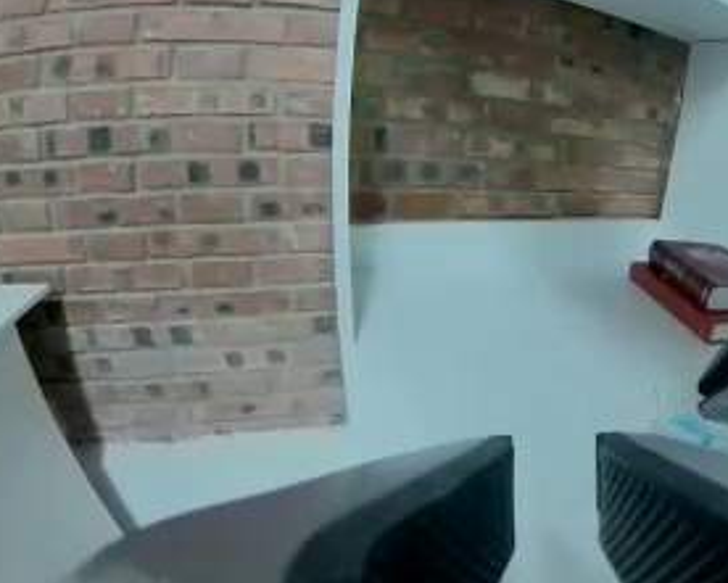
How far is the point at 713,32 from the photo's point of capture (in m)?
0.434

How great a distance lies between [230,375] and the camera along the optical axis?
864 millimetres

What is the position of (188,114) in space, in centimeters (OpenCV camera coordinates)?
(-30.2, -27.1, 64.9)

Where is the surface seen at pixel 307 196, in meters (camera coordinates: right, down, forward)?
(-0.103, -0.162, 0.721)

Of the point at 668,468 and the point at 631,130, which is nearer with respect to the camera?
the point at 668,468

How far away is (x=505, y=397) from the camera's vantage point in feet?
1.283

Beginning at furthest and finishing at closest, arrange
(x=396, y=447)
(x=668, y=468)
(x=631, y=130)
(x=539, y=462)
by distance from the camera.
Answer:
(x=631, y=130)
(x=396, y=447)
(x=539, y=462)
(x=668, y=468)

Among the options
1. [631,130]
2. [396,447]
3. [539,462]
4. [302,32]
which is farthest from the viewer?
[631,130]

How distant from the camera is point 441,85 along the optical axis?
2.119 ft

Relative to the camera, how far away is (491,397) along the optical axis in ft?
1.294

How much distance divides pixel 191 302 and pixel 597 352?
2.291 ft

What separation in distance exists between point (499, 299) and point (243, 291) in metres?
0.468

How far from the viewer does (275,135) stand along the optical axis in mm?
673

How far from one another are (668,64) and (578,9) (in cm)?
28.0

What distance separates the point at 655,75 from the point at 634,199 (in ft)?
1.006

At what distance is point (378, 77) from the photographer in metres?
0.639

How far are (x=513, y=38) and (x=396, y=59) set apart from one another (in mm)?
223

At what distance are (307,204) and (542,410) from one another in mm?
527

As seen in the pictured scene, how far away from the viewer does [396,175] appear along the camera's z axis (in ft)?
2.350

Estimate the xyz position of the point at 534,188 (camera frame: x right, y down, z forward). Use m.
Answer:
(0.335, -0.210, 0.740)

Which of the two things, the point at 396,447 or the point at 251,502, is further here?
the point at 396,447

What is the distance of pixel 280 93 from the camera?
64.4cm
